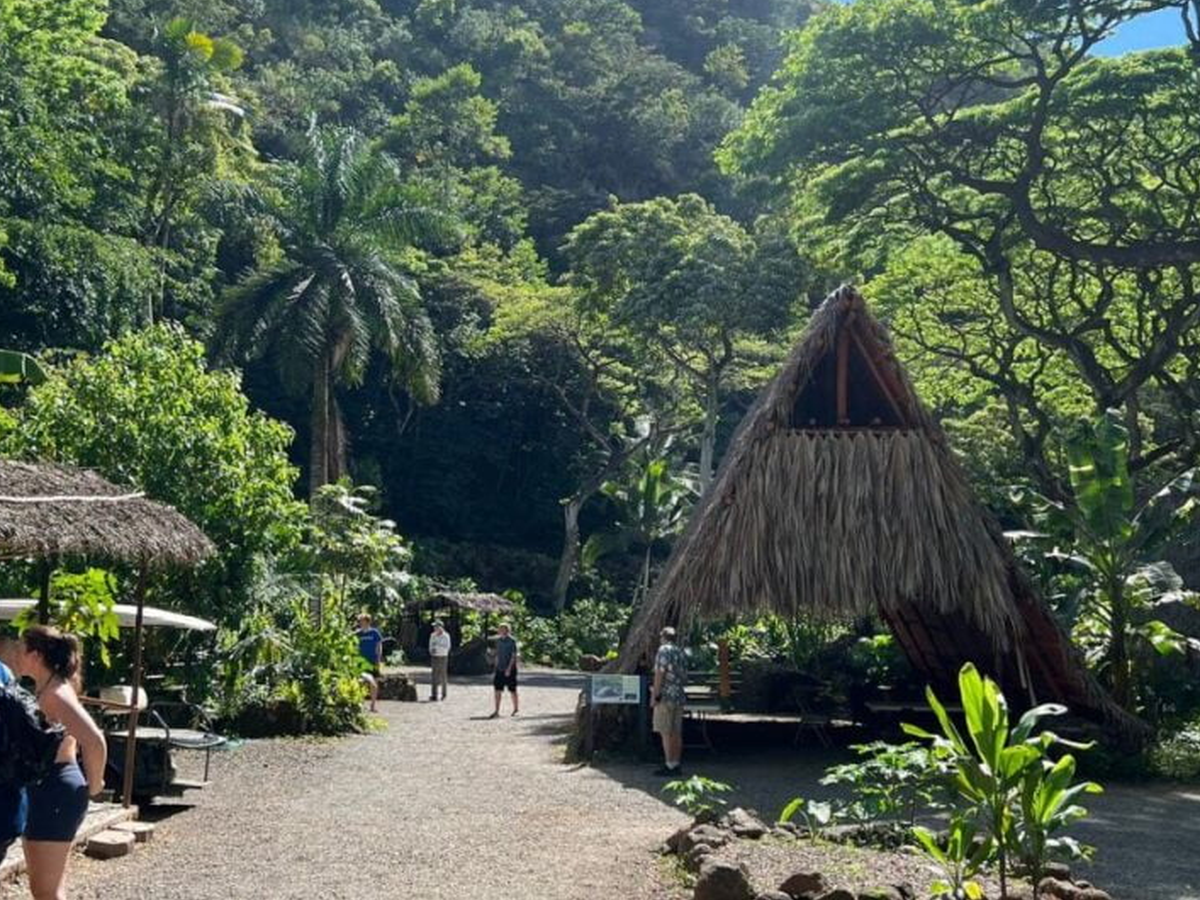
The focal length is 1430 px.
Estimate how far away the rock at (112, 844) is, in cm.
950.8
